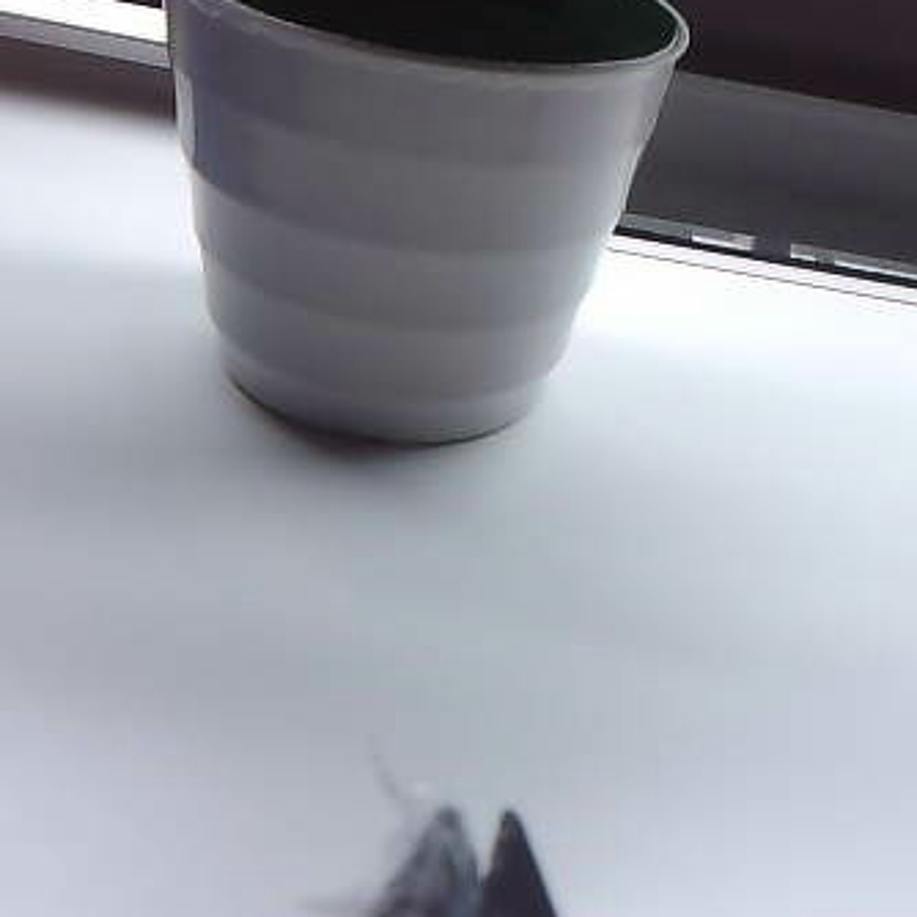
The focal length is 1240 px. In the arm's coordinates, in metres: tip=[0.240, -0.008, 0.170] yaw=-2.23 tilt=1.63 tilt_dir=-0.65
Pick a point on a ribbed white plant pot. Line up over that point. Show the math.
Ribbed white plant pot: at (410, 196)
Going straight down, the gripper lands: below the image
Error right in the image ≈ -0.038 m
Error up in the image ≈ 0.254 m
Image right, in the arm's axes = (cos(yaw), sin(yaw)) = (cos(-2.23), sin(-2.23)) = (-0.612, -0.790)
Image up, in the arm's axes = (-sin(yaw), cos(yaw)) = (0.790, -0.612)
Move = error right × image right + error up × image up = -0.038 × (-0.612, -0.790) + 0.254 × (0.790, -0.612) = (0.224, -0.125) m
New position = tip + move = (0.240, -0.008) + (0.224, -0.125) = (0.464, -0.133) m
Length of the move = √(0.224² + (-0.125)²) = 0.257 m
Lined up already (within 0.02 m)? 0.257 ≥ 0.02, so no
